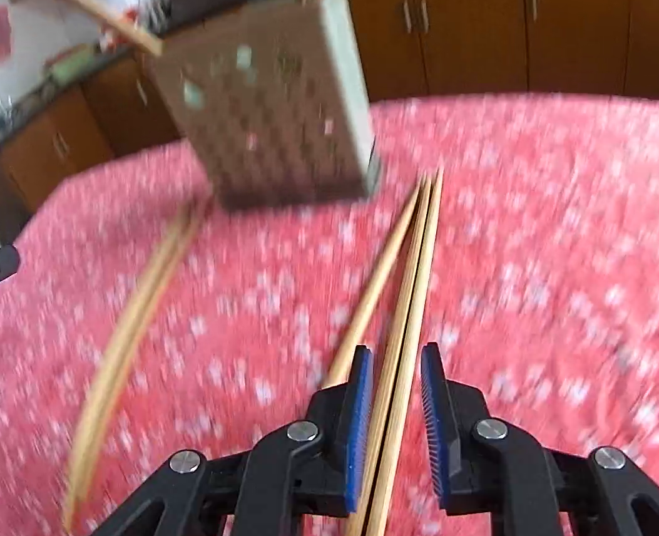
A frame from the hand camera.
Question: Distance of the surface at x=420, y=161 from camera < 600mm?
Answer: yes

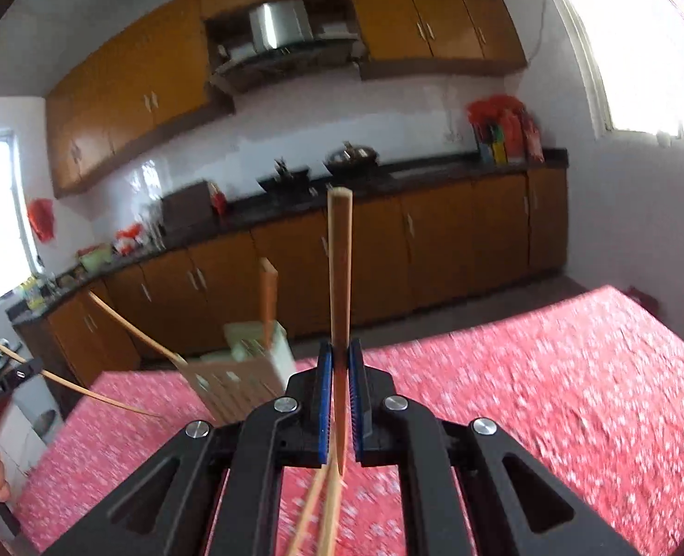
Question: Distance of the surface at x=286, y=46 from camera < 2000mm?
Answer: yes

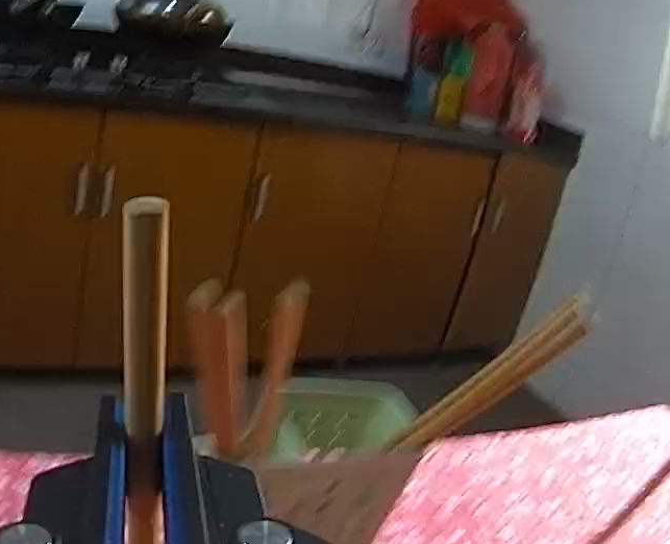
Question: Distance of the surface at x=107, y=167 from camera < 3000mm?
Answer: yes

